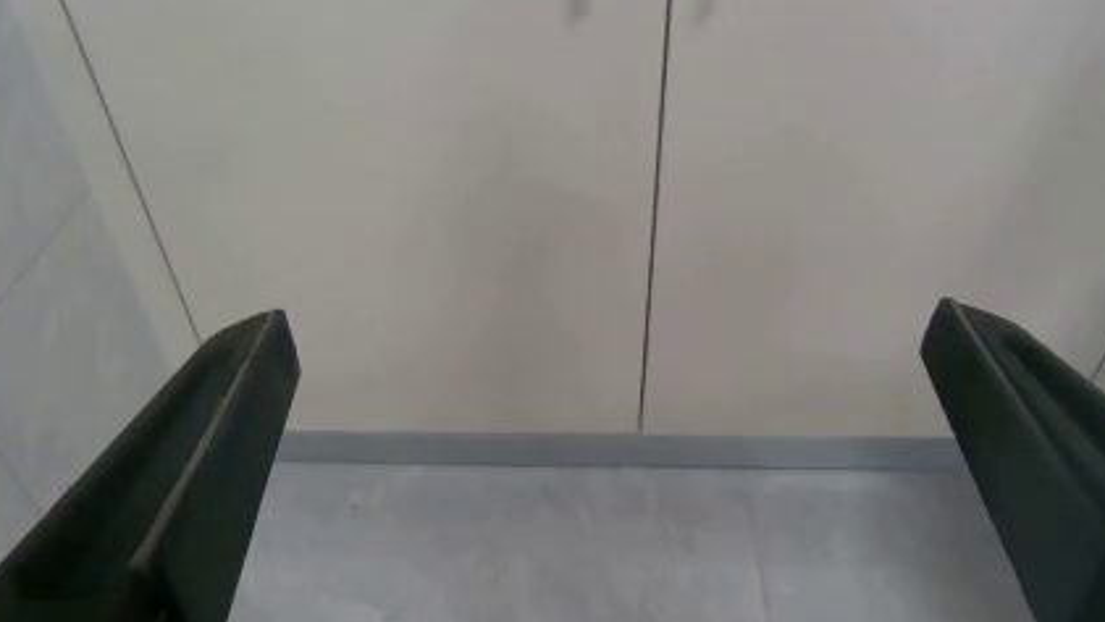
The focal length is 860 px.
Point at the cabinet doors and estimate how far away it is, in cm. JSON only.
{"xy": [646, 127], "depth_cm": 62.5}
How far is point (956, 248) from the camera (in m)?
0.693
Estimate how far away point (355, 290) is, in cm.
74.0
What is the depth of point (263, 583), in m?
0.904
